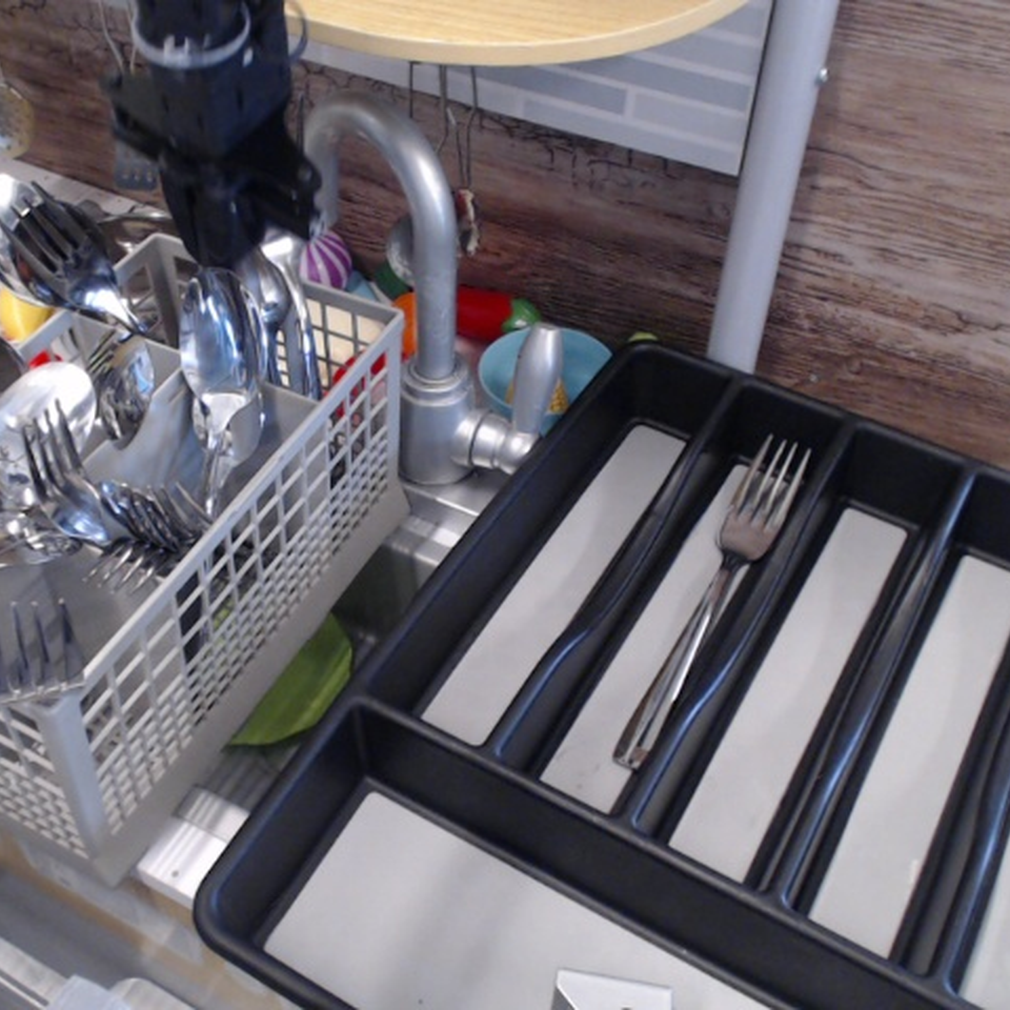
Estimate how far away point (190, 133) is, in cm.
47.8
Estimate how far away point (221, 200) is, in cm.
49.3
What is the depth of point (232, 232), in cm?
50.7
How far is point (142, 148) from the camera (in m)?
0.515
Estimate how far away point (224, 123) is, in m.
0.469
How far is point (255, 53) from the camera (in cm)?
46.4
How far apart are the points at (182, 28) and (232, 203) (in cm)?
7.3
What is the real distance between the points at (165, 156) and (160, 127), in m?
0.015
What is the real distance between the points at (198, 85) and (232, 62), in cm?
1.7
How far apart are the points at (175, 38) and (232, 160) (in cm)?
5.2
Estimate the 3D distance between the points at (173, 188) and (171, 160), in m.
0.011
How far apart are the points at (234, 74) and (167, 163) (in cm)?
5.5
